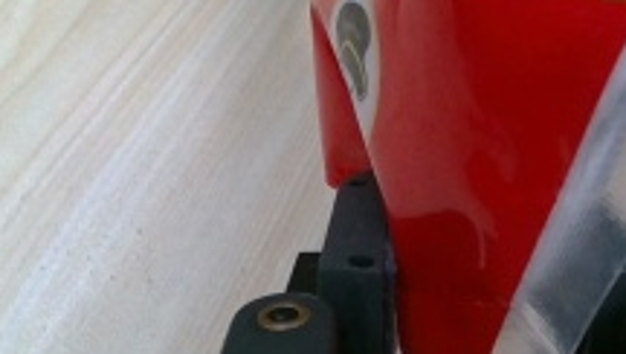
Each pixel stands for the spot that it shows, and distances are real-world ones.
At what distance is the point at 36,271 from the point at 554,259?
0.536 ft

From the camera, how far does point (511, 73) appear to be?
0.207ft

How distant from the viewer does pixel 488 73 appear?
6.5 cm

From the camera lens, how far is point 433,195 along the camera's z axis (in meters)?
0.079

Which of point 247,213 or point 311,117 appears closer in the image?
point 247,213

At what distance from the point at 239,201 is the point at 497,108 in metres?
0.152

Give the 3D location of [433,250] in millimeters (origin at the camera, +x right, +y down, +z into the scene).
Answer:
(16, 10, 82)

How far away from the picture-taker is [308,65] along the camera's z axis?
24.6 cm

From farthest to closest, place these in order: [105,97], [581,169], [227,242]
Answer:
[105,97] → [227,242] → [581,169]

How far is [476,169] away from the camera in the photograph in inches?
2.78

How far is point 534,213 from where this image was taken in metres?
0.067

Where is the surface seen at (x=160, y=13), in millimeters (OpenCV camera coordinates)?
(-55, -61, 254)

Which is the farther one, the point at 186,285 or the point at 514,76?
the point at 186,285

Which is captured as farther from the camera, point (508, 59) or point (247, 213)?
point (247, 213)

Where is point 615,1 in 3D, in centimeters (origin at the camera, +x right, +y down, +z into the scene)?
(2.7, -1.6, 5.5)

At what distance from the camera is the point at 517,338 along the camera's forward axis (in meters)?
0.076

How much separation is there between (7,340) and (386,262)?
135mm

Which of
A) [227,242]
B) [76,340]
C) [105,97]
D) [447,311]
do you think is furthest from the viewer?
[105,97]

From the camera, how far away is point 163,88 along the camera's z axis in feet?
0.768

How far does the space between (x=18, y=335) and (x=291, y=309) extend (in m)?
0.129

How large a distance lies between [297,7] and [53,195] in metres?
0.118

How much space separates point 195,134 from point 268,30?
0.057 m

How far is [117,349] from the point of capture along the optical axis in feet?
0.593
